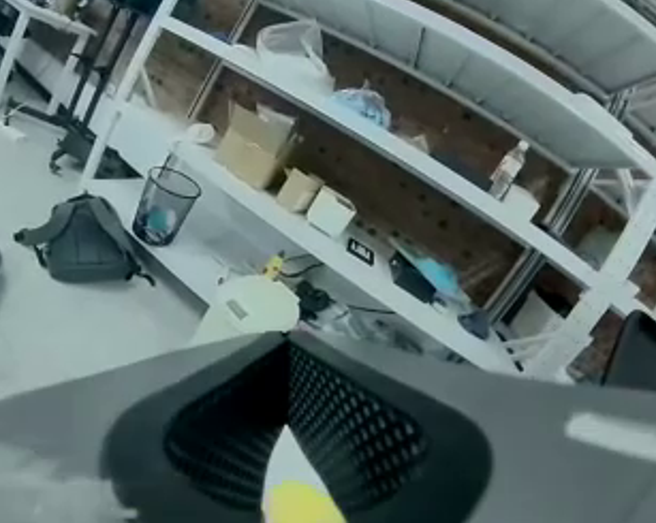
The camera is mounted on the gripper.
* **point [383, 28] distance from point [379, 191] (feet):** 2.5
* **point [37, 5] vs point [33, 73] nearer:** point [37, 5]
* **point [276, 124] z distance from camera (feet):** 3.2
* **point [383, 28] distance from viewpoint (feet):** 3.4
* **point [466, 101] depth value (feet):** 4.3
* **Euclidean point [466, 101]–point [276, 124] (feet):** 3.1
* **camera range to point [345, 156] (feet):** 5.1
